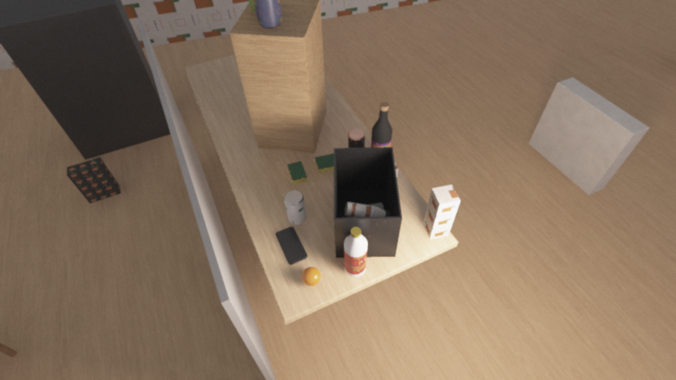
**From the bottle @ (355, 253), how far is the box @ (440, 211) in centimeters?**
31 cm.

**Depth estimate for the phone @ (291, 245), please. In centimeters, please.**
134 cm.

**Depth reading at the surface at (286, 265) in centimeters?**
130 cm.

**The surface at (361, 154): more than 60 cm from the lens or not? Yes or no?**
Yes.

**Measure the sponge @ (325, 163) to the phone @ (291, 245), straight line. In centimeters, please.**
38 cm.

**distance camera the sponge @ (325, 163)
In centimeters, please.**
156 cm.

